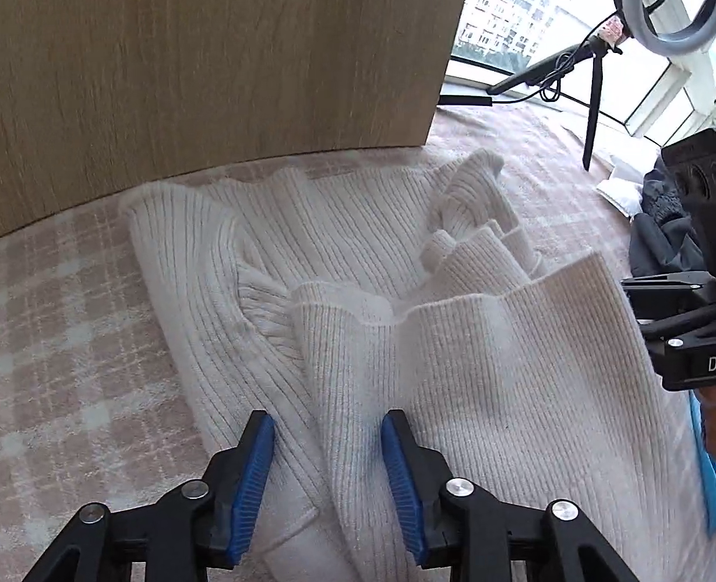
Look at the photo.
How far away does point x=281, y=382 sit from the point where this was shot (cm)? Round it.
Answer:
About 12 cm from the camera.
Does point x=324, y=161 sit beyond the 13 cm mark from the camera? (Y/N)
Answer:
Y
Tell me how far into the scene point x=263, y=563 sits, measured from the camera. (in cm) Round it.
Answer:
About 9 cm.
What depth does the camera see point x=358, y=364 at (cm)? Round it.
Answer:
Approximately 13 cm.
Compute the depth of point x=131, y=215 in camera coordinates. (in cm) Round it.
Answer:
I'd say 14 cm.
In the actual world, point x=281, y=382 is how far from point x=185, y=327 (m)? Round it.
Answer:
My estimate is 0.04 m.
